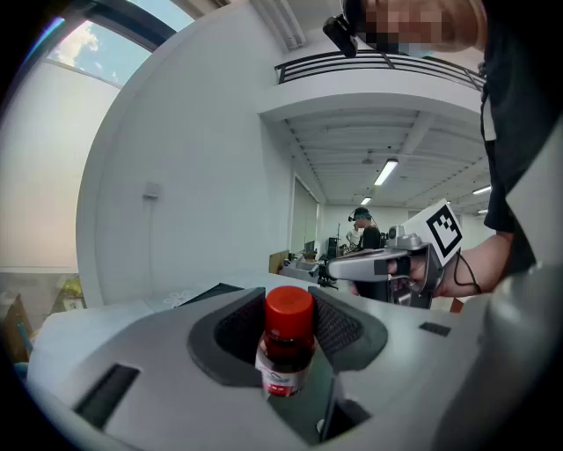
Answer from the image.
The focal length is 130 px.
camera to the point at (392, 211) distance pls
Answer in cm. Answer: 428.0
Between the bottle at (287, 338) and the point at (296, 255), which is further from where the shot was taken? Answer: point at (296, 255)
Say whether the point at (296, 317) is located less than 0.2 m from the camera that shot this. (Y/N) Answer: Y.
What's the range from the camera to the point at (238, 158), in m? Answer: 1.105
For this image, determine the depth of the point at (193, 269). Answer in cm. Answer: 77.4
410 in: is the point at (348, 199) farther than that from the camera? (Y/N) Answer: N.
